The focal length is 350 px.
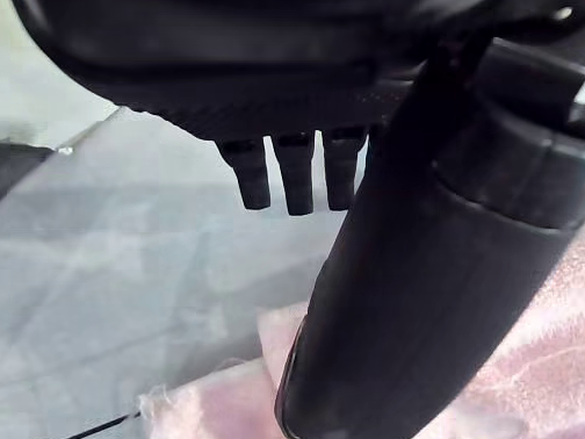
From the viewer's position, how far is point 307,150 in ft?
0.388

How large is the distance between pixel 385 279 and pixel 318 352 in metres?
0.024

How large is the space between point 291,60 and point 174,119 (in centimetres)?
3.0

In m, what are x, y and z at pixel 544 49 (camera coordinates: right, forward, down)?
(0.033, 0.043, -0.022)

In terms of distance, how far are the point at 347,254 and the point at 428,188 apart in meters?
0.023

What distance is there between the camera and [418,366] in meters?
0.063

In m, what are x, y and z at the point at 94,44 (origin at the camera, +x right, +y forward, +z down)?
(-0.028, 0.054, -0.025)

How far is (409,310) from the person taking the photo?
0.058 metres

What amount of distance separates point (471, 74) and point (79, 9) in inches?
2.08

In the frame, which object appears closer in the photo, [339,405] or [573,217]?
[573,217]

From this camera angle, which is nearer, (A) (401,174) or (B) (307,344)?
(A) (401,174)

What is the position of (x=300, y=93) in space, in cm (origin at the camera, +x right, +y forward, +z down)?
(0.2, 6.7, -2.4)

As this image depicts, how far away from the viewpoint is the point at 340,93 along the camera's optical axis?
0.069 meters

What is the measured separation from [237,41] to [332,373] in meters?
0.062

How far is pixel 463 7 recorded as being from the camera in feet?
0.143

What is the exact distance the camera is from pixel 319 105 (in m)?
0.071

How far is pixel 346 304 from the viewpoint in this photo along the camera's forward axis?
0.214 ft

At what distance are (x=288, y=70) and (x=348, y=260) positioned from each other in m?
0.035

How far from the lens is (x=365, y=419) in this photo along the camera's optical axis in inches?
2.84

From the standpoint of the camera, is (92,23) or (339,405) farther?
(339,405)

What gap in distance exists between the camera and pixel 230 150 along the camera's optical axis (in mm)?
113
